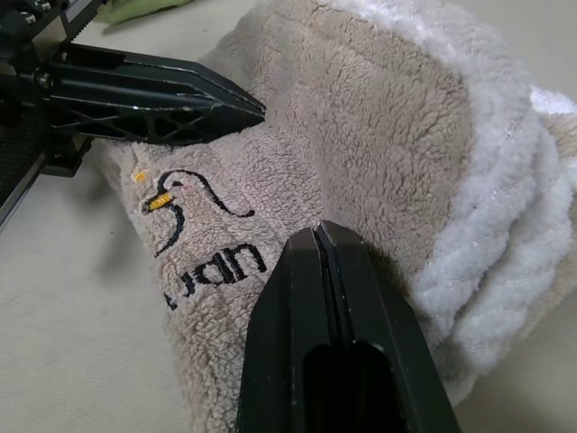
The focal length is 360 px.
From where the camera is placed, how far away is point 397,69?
78mm

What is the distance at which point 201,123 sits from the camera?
12.5 cm

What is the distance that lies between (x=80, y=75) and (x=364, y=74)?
94mm

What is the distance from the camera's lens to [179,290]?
0.300 feet

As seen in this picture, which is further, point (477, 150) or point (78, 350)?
point (78, 350)

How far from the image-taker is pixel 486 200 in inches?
2.55

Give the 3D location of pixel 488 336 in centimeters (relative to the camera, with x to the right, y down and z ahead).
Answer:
(4.1, 2.4, 7.1)

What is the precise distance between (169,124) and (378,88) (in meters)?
0.074

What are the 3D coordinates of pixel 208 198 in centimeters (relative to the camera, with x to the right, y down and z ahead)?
(-2.3, -0.5, 10.9)

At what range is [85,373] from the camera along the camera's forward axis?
0.330 feet

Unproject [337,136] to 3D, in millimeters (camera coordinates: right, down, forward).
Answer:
(15, -22, 99)

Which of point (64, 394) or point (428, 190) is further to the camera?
point (64, 394)

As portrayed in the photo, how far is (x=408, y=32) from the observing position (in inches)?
3.03

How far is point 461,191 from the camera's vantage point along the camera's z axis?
0.065 metres

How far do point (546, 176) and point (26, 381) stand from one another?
0.144 m

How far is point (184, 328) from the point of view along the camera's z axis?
8.4 cm

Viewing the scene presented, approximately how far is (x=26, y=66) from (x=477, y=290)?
140 mm

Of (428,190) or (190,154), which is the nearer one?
(428,190)

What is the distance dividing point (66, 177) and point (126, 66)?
0.057 meters

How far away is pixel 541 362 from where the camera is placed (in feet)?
0.240
